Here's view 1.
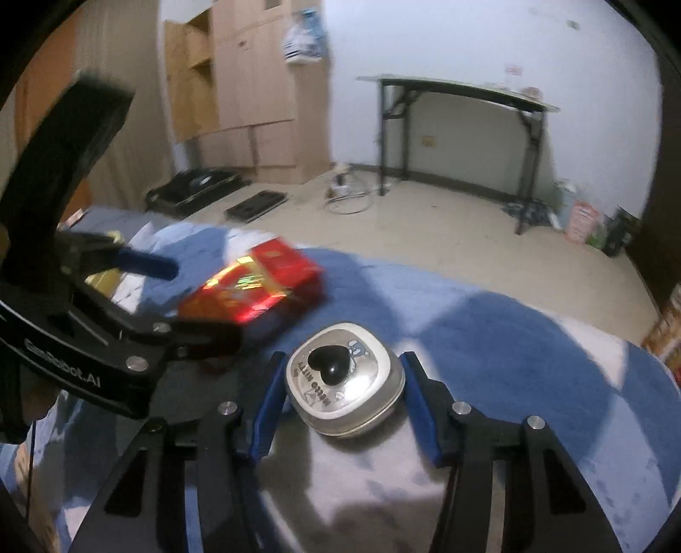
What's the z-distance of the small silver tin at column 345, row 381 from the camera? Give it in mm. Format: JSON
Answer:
{"result_mm": 97}
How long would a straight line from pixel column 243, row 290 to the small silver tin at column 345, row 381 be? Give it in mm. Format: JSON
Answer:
{"result_mm": 97}
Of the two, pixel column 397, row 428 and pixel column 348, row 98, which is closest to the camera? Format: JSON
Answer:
{"result": "pixel column 397, row 428"}
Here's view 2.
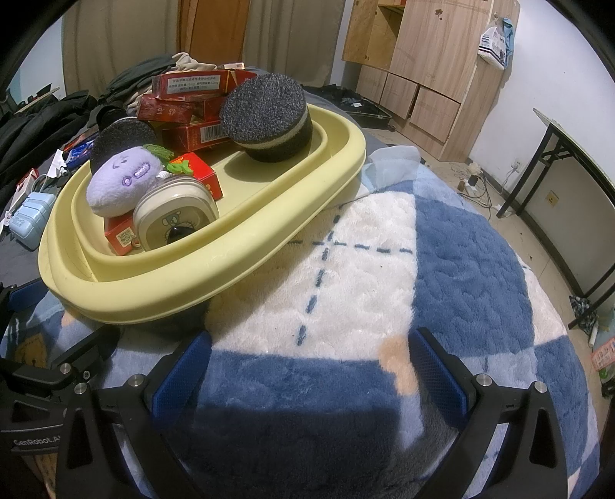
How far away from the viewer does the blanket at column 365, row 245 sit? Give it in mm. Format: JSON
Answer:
{"result_mm": 142}
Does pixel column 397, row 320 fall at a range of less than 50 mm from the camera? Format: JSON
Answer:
{"result": false}
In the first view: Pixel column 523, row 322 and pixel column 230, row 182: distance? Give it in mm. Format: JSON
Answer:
{"result_mm": 1971}
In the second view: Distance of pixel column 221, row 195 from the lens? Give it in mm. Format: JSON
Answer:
{"result_mm": 160}
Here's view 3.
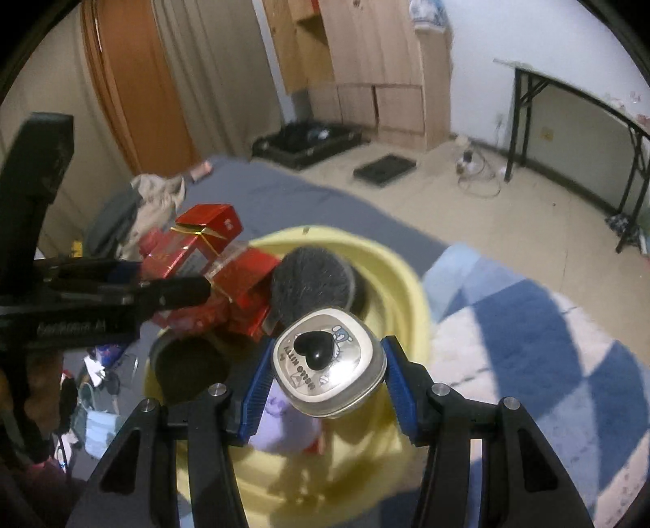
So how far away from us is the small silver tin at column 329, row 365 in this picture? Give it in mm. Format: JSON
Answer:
{"result_mm": 99}
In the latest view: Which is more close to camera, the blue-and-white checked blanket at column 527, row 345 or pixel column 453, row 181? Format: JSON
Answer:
{"result": "blue-and-white checked blanket at column 527, row 345"}
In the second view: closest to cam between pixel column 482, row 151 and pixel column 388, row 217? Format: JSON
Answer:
{"result": "pixel column 388, row 217"}
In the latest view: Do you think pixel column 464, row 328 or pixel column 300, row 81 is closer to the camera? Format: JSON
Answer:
{"result": "pixel column 464, row 328"}
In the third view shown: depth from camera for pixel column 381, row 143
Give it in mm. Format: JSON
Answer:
{"result_mm": 1641}
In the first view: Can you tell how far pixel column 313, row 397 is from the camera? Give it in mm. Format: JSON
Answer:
{"result_mm": 97}
